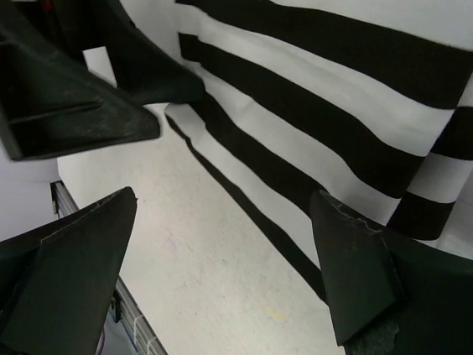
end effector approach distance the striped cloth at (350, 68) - 0.042 m
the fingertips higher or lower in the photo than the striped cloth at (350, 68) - lower
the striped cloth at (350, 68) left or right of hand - right
